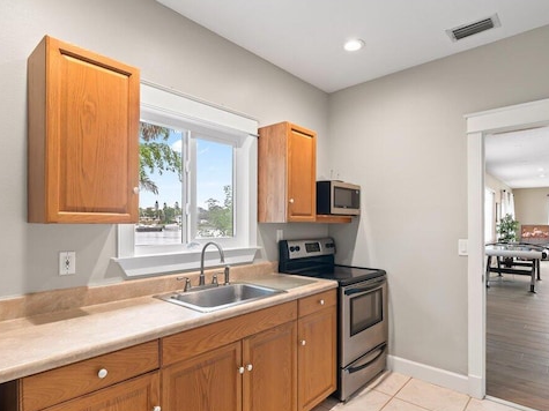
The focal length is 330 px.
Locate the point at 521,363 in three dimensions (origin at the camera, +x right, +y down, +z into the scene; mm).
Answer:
(2390, 1524, 3002)

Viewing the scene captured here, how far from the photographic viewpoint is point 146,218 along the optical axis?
221 centimetres

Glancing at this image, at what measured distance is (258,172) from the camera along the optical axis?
2.82 meters

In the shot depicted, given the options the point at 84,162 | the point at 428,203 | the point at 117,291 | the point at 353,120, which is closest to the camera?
the point at 84,162

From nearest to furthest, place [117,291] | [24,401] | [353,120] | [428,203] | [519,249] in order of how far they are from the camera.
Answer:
[24,401] < [117,291] < [428,203] < [353,120] < [519,249]

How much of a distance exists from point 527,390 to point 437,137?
7.16ft

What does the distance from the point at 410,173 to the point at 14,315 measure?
2.87 metres

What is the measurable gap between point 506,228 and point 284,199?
9.24 m

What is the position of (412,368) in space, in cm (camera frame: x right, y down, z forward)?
(122, 144, 280)

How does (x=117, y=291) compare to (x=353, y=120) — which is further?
(x=353, y=120)

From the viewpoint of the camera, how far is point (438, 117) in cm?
277

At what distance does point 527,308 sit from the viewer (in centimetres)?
489

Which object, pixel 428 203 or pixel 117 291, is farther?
pixel 428 203

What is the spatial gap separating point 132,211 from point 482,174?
2.50 m

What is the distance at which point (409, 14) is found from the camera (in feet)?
7.26

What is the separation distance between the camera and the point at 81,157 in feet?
5.13

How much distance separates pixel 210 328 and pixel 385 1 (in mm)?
2201

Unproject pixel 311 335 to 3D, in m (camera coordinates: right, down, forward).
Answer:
(0.26, 0.89, 2.22)

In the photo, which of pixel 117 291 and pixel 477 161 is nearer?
pixel 117 291

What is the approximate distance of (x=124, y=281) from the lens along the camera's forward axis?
1.96m

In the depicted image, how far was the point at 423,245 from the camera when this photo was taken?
279 cm

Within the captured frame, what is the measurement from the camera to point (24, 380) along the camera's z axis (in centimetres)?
109

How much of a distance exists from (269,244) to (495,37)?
2.36 meters
